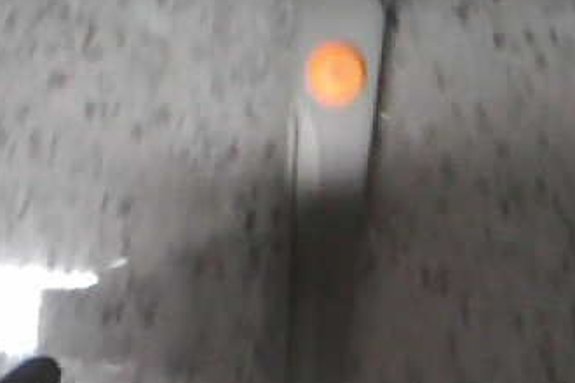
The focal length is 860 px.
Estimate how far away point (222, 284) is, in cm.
15.2
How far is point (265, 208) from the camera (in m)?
0.15
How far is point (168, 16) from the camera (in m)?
0.15
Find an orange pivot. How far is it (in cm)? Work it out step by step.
Location: (335, 68)
Edges: (337, 40), (337, 107)
Apparent size = 107 − 40 = 67 px
Actual size ≈ 1.1 cm
Distance = focal length × actual size ÷ apparent size = 860 × 1.1 ÷ 67 = 14.1 cm
